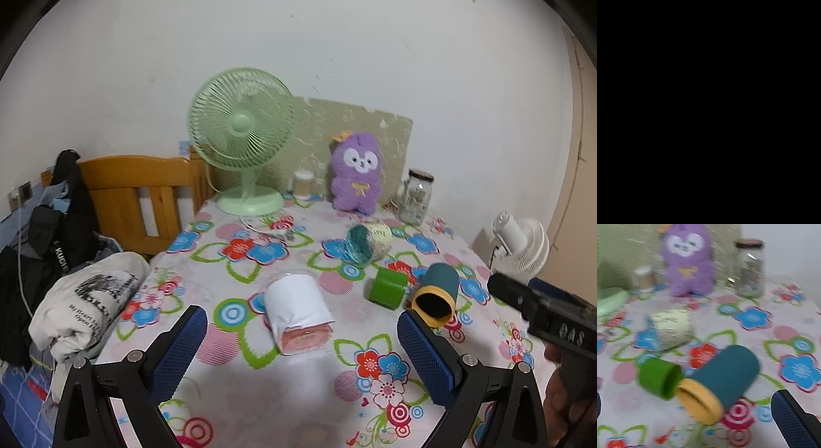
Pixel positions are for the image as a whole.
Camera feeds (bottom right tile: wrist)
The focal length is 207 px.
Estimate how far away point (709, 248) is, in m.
0.527
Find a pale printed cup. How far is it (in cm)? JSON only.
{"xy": [672, 327], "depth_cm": 34.8}
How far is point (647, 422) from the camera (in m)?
0.258
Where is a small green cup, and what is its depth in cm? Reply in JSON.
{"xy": [658, 376], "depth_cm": 26.5}
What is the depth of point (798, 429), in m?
0.076
